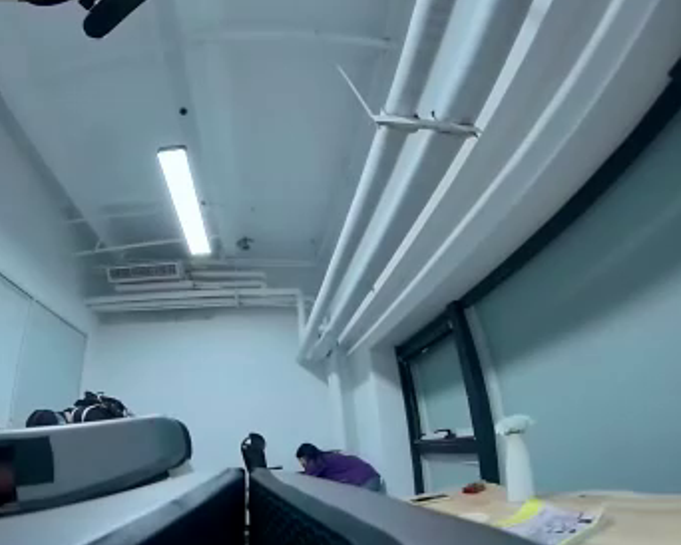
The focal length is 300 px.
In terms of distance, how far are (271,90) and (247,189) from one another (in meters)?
0.968

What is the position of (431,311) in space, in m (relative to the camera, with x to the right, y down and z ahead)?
(0.609, 0.247, 2.052)

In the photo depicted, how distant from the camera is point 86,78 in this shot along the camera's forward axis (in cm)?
152.0

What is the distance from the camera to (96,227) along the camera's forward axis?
2604 millimetres

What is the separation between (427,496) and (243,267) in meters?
2.979

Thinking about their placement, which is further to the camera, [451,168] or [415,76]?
[451,168]

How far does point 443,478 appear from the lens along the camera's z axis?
192.0 centimetres

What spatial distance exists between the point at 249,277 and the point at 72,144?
88.94 inches

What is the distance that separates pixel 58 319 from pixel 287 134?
292.2 cm

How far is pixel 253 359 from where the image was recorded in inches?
128.88

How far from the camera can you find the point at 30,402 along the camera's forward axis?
1.576m

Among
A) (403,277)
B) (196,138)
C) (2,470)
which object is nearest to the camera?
(2,470)

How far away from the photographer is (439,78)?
1.015 m

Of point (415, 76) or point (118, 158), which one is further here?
point (118, 158)

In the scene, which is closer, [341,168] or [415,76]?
[415,76]

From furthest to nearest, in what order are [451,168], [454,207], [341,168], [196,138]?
1. [341,168]
2. [196,138]
3. [454,207]
4. [451,168]

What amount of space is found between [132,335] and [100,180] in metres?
1.886

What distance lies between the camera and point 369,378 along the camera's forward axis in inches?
101.29

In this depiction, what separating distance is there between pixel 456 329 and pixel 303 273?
7.190 feet

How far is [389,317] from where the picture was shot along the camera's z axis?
2304mm

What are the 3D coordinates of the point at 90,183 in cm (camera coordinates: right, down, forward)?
(-225.2, -95.1, 219.4)

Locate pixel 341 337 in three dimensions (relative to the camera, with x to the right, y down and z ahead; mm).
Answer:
(22, 622, 2914)

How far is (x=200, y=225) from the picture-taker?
2304 millimetres
